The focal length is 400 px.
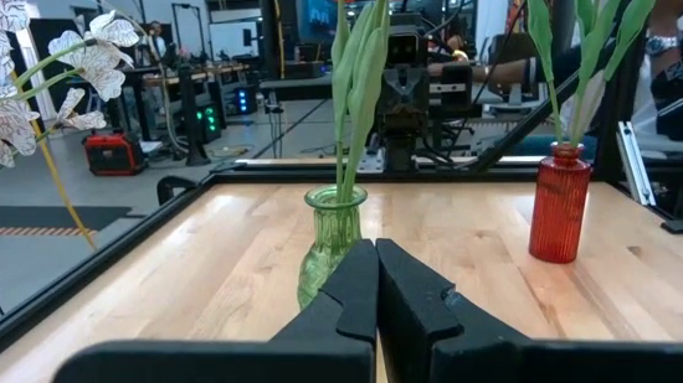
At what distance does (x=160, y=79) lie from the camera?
4261 millimetres

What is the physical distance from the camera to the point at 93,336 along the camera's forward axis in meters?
0.37

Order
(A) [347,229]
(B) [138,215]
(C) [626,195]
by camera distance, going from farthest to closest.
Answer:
(B) [138,215] > (C) [626,195] > (A) [347,229]

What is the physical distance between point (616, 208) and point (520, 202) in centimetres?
13.4

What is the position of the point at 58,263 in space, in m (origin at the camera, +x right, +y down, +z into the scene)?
(-1.606, 0.410, 2.252)

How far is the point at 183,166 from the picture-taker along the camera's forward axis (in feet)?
13.30

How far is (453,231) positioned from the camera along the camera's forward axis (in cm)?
55.3

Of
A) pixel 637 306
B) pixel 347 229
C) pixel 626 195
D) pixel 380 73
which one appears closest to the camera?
pixel 380 73

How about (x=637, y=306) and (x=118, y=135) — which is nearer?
(x=637, y=306)

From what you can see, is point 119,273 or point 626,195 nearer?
point 119,273

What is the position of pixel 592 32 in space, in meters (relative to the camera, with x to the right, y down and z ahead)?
(0.236, -0.149, 0.378)

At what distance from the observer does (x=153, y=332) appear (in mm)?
376

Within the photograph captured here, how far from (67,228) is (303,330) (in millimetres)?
3256

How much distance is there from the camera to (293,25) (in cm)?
131.4

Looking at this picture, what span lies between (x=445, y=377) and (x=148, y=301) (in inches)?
17.35

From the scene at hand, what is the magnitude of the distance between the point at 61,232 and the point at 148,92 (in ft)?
7.58

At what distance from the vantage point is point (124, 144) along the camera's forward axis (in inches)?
148.53

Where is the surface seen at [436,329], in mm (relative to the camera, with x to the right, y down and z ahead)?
(15, 21, 61)

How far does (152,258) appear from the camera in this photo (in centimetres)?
51.6

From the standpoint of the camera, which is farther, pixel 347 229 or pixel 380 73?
pixel 347 229

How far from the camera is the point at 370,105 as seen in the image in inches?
10.99

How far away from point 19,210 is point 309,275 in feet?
12.19

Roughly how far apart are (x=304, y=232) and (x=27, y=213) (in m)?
3.36
